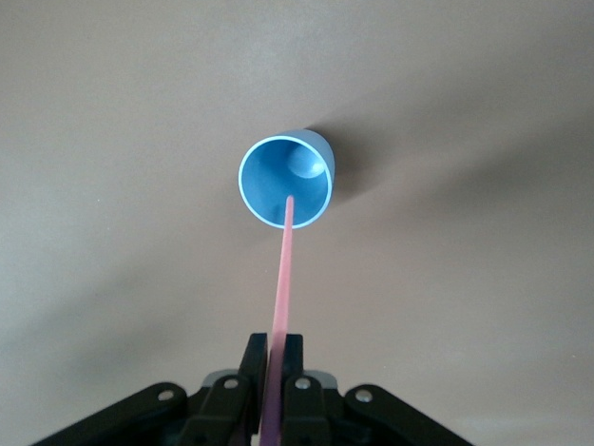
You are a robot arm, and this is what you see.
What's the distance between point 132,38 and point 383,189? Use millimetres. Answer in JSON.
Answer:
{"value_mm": 307}
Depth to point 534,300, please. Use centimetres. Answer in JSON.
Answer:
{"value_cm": 40.4}
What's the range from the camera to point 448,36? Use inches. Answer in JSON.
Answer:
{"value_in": 12.8}
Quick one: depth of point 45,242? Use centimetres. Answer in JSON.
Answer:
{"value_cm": 51.8}
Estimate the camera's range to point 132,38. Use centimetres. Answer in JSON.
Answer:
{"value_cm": 38.3}
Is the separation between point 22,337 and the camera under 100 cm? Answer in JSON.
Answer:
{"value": true}
